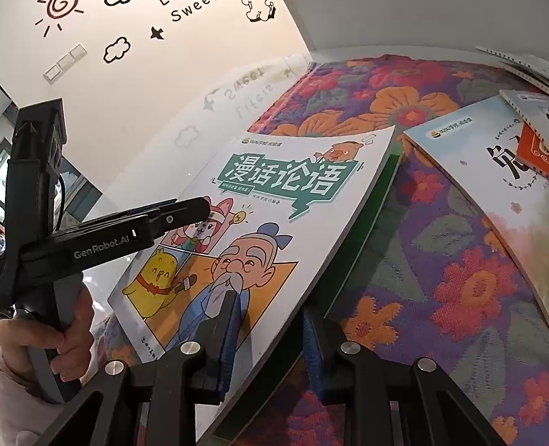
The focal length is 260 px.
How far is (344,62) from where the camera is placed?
313mm

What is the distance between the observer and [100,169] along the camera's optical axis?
3.552 feet

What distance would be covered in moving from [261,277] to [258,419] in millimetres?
76

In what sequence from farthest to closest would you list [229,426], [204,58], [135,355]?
[204,58]
[135,355]
[229,426]

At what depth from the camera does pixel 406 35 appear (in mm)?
298

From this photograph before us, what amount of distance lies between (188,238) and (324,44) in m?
0.47

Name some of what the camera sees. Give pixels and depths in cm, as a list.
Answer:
- teal title banner (283, 180): 17.9 cm
- flowered mat (450, 256): 10.8 cm
- green book (363, 231): 13.7 cm

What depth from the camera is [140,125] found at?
1.16 metres

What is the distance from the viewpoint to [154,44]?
106.2 centimetres

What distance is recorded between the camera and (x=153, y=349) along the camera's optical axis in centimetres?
13.9

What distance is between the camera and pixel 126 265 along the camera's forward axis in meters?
0.24

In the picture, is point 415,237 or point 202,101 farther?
point 202,101

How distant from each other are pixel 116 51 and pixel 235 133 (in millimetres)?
1281

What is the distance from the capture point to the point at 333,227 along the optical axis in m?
0.13

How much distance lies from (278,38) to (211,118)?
183.2 cm

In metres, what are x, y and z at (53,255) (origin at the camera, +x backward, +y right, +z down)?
(-0.091, -0.109, 0.015)

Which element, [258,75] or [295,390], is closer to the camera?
[295,390]

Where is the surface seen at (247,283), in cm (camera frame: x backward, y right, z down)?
(-13.5, -1.5, 3.3)
